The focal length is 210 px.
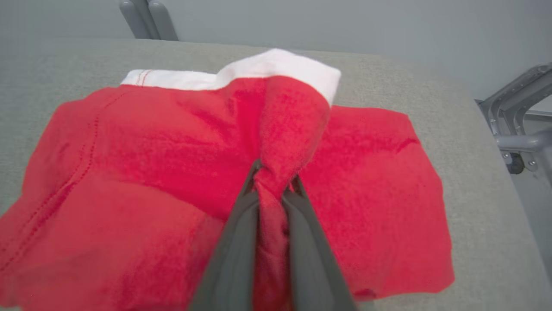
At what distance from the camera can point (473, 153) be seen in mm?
241

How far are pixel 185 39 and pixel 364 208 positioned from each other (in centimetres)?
60.7

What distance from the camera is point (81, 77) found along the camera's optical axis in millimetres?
204

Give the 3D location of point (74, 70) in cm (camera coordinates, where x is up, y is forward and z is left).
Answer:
(8.6, 20.8, 20.5)

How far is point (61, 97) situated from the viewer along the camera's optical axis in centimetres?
18.9

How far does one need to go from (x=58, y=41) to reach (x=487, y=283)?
1.655 feet

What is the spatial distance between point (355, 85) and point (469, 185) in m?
0.166

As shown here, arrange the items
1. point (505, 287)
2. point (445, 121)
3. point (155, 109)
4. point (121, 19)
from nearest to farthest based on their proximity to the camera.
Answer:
1. point (155, 109)
2. point (505, 287)
3. point (445, 121)
4. point (121, 19)

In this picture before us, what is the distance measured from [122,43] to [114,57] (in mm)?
29

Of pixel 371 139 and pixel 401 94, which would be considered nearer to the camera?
pixel 371 139

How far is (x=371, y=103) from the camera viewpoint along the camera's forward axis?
24.9 centimetres

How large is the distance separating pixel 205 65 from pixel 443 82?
1.057ft

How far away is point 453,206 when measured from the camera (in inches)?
8.00

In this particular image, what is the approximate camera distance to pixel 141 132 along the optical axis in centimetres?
14.7

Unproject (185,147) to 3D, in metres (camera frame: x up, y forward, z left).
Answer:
(0.005, 0.147, 0.062)

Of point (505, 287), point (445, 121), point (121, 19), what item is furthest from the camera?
point (121, 19)

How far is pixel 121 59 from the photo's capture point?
22.4 centimetres

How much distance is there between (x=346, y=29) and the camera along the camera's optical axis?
1.705 feet

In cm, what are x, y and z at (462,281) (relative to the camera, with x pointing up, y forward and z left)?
(-11.0, 17.5, -16.1)

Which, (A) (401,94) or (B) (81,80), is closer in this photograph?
(B) (81,80)

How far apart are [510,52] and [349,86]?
57.5 centimetres

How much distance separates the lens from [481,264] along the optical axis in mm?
185

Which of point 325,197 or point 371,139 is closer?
point 325,197
